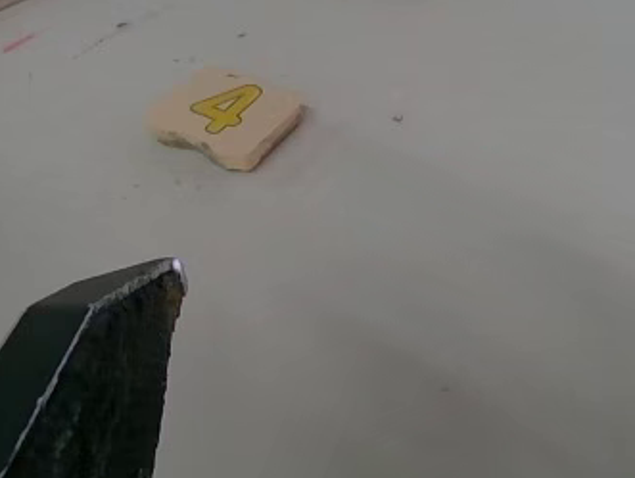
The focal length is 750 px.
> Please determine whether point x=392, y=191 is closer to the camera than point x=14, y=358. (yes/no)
No.
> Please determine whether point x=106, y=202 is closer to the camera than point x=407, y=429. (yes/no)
No.
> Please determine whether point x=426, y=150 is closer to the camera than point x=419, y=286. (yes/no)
No.
